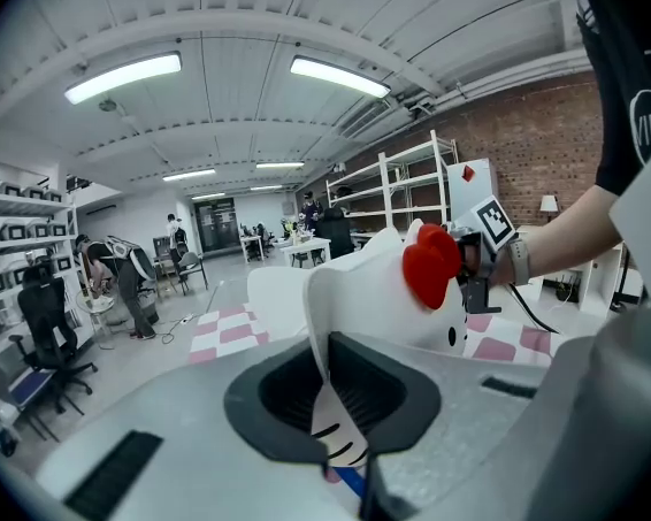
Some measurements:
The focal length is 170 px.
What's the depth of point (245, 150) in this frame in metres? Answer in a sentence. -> Point (245, 150) has a depth from the camera of 3.44 m.
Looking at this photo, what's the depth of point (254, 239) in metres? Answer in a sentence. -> From the viewpoint of this photo, point (254, 239) is 4.84 m away.
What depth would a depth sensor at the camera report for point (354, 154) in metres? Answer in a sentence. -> Measured from the camera, point (354, 154) is 3.98 m away.
